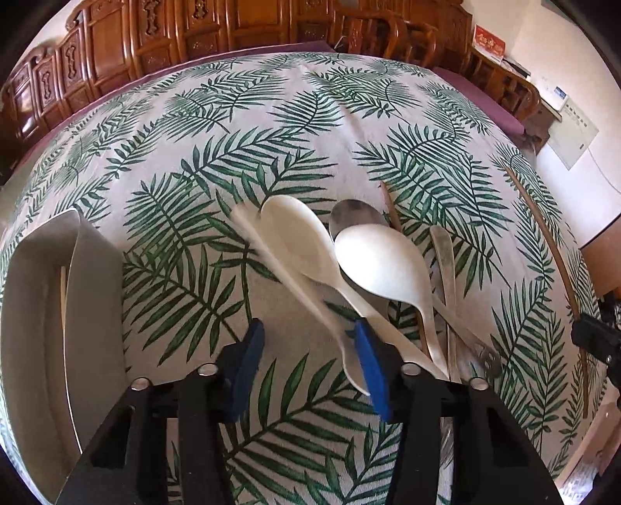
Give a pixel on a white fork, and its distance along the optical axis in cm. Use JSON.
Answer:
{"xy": [295, 288], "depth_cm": 13.9}

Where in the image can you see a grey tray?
(35, 326)

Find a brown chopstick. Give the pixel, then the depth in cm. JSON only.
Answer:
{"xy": [390, 206], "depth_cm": 16.9}

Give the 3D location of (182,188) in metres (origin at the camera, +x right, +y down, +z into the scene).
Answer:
(-0.104, -0.061, 0.167)

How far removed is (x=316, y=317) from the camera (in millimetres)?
133

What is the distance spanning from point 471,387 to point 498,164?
31.8cm

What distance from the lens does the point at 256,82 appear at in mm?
261

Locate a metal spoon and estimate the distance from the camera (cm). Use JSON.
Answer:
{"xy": [355, 216], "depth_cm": 14.4}

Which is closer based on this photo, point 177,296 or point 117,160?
point 177,296

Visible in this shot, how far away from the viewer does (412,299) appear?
0.115m

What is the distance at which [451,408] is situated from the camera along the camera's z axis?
0.061 metres

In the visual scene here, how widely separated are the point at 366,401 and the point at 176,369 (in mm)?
110

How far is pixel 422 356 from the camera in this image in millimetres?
120

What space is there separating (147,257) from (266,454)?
14.8cm

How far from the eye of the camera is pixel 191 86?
263 millimetres

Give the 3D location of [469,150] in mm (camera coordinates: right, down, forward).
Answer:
(203, -145, 229)

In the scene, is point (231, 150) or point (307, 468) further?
point (231, 150)

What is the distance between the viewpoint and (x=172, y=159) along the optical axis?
0.600 ft

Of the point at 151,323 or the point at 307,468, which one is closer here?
the point at 307,468

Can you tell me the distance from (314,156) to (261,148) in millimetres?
49

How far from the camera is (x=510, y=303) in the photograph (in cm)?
14.4
